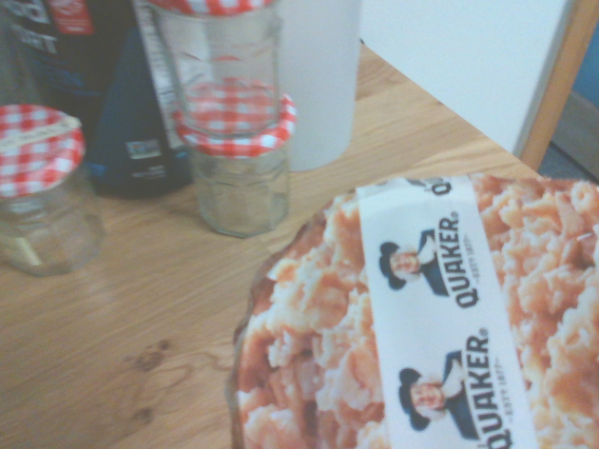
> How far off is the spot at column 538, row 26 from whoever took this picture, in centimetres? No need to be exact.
103cm
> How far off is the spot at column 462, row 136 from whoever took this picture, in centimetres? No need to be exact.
57cm
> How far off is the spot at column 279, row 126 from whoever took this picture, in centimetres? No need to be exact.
41cm
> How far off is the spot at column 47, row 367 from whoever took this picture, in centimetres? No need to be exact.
37cm
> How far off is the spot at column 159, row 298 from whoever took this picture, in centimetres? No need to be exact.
41cm
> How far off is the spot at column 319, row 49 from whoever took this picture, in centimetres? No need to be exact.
45cm
